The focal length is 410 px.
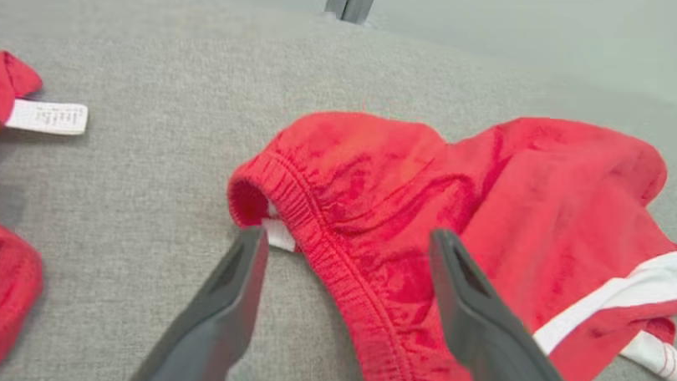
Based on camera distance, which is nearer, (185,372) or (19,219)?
(185,372)

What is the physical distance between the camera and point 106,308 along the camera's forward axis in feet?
0.53

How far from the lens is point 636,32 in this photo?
826 millimetres

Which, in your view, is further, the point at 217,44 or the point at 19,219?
the point at 217,44

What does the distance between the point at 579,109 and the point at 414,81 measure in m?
0.21

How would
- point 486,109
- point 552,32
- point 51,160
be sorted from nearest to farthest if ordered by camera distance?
1. point 51,160
2. point 486,109
3. point 552,32

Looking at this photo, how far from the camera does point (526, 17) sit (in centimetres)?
76.7

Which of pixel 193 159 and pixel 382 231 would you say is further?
pixel 193 159

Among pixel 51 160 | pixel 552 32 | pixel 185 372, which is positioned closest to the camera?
pixel 185 372

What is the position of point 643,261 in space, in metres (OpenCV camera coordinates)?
(0.192, 0.045, 0.253)

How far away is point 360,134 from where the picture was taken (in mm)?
199

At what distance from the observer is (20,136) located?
20.0 centimetres

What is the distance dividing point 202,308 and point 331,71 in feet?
0.90

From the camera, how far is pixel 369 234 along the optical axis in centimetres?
19.6

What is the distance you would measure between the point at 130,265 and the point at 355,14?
646 mm

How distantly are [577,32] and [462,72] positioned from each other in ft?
1.83

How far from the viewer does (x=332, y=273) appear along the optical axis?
187mm

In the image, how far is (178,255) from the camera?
0.610 ft

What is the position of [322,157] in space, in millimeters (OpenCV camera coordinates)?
(-7, -15, 185)

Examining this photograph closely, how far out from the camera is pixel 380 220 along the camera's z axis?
0.644ft

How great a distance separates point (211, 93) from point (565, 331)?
24.0cm

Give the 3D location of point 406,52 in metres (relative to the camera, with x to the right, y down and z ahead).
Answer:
(0.066, -0.133, 0.403)

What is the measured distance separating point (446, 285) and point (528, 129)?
0.757 feet
